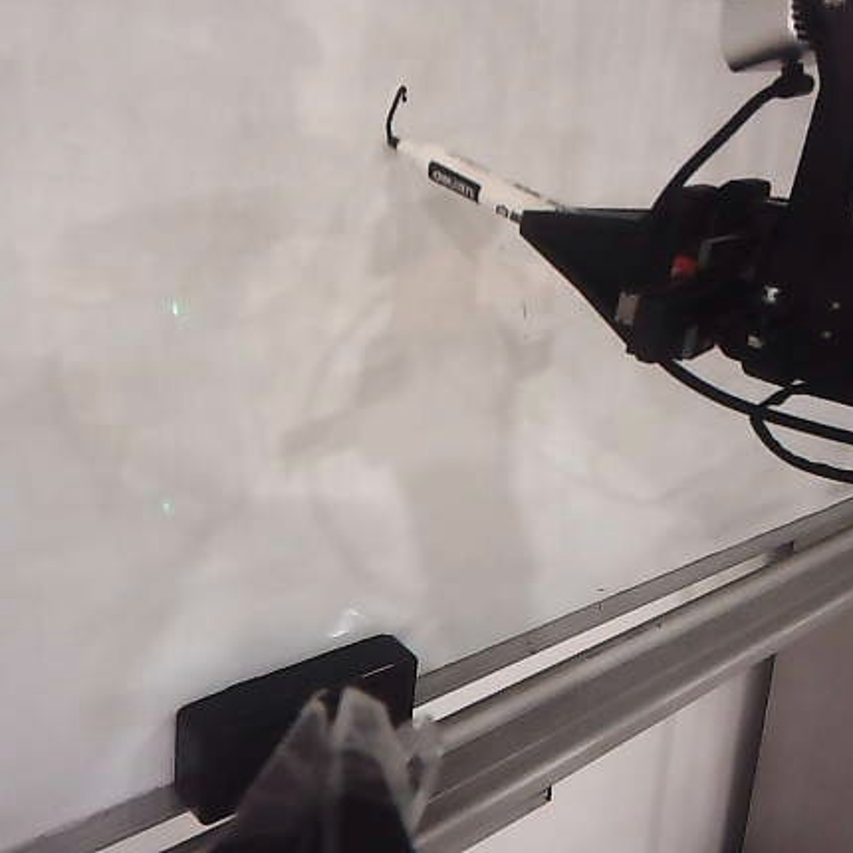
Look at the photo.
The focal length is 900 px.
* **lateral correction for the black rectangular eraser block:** 0.075 m to the left
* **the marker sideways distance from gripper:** 0.021 m to the right
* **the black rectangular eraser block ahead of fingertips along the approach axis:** 0.216 m
